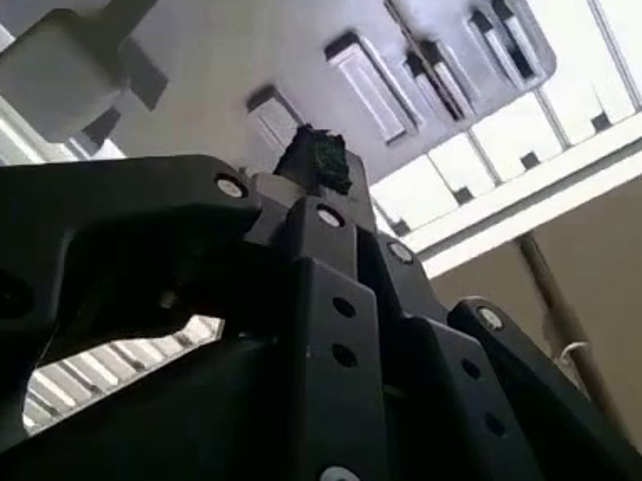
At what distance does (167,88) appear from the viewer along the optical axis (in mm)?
322

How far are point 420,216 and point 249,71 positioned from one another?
127mm

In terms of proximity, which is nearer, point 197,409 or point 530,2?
point 197,409

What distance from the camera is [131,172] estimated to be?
0.097 meters

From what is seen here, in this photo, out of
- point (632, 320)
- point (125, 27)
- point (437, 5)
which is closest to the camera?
point (125, 27)

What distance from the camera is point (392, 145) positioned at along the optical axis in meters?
0.339

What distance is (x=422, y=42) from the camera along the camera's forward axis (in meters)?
0.308

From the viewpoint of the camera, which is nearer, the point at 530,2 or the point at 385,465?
the point at 385,465

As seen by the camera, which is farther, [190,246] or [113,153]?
[113,153]

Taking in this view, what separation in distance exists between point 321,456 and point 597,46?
1.009ft

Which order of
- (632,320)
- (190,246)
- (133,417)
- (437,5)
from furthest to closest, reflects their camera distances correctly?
(632,320) > (437,5) > (190,246) > (133,417)

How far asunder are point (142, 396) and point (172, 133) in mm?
279

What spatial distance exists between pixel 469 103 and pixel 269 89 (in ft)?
0.323

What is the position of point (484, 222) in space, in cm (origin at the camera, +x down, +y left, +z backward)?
(-1.0, -9.3, -37.9)

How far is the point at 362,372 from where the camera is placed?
8.2 cm

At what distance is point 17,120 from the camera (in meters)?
0.339

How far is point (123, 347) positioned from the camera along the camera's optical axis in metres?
0.436

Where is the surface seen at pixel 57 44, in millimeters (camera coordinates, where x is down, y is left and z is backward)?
(-52, 70, -171)

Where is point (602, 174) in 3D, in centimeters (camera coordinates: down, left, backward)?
(-3.6, -15.1, -35.8)

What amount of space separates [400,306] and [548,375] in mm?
25

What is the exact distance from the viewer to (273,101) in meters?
0.319

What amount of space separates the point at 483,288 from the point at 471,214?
3.728 feet

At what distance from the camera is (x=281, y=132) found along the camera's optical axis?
329 millimetres
